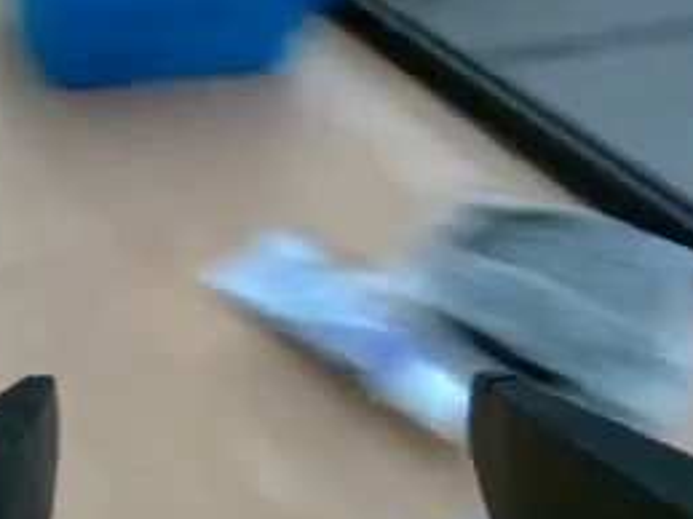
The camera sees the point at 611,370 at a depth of 0.276 metres.
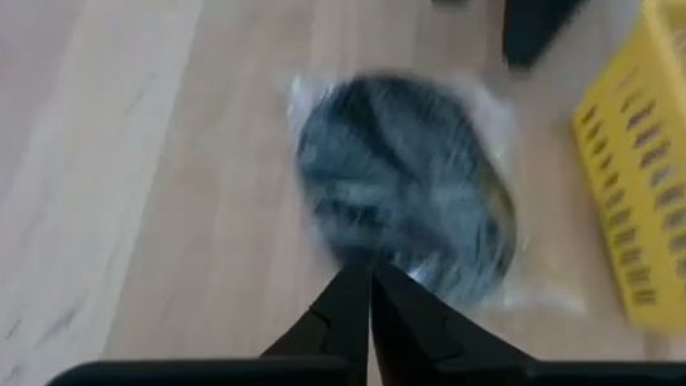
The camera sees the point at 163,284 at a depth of 0.134 metres.
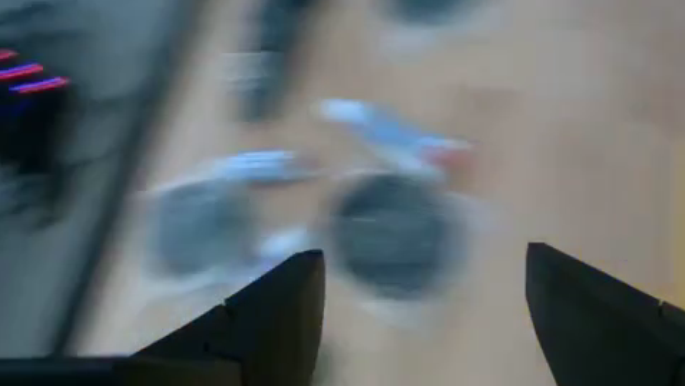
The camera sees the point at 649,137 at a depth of 0.250 metres.
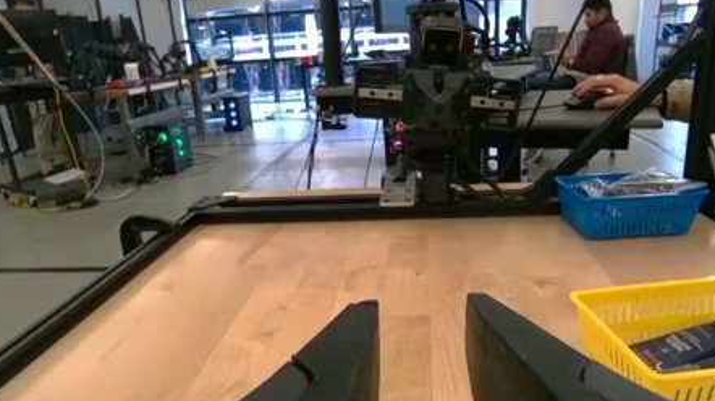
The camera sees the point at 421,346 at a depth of 0.439 metres.
